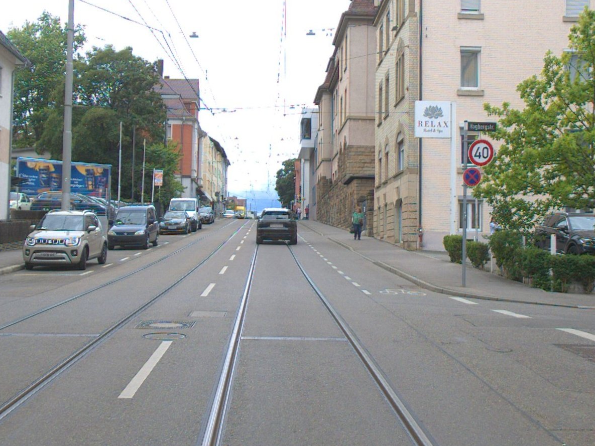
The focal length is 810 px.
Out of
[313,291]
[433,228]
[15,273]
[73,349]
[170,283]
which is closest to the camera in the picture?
[73,349]

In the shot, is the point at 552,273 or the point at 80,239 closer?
the point at 552,273

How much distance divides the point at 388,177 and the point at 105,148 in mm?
36339

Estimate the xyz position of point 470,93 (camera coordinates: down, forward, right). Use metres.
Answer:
(-5.36, 35.12, 7.50)

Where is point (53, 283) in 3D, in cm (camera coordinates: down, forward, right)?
(129, 1821, -549)

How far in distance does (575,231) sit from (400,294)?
9975 millimetres

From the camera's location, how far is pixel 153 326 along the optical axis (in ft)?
36.0

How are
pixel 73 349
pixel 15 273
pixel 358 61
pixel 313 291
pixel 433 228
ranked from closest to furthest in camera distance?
pixel 73 349 < pixel 313 291 < pixel 15 273 < pixel 433 228 < pixel 358 61

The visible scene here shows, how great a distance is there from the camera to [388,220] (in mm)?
40231

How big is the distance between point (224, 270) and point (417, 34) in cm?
1699

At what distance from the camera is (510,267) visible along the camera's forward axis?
20862 millimetres

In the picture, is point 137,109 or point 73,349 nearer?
point 73,349

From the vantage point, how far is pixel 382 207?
140 ft

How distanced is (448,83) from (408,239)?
6.69 metres

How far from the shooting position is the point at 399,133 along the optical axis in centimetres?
3779

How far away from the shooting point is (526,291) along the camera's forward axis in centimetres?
1754

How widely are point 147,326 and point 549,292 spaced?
1004cm

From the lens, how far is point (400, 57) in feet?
123

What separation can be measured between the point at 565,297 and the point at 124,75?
193 feet

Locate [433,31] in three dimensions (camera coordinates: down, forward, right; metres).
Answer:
(-7.97, 35.19, 5.91)

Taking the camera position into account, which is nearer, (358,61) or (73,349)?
(73,349)

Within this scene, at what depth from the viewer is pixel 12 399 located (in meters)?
6.60

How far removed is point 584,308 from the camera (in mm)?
15688
